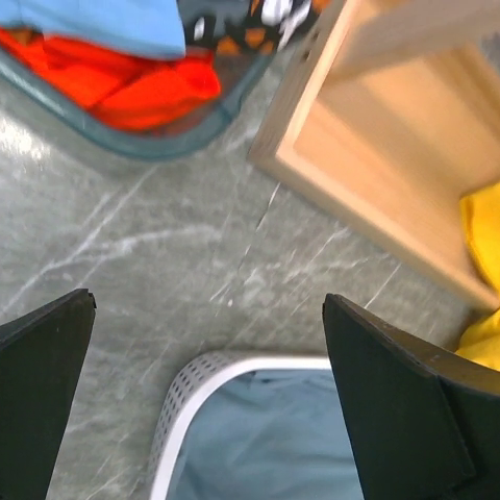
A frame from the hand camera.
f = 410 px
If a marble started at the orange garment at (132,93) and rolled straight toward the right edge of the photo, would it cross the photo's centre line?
yes

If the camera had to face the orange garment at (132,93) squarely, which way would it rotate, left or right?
left

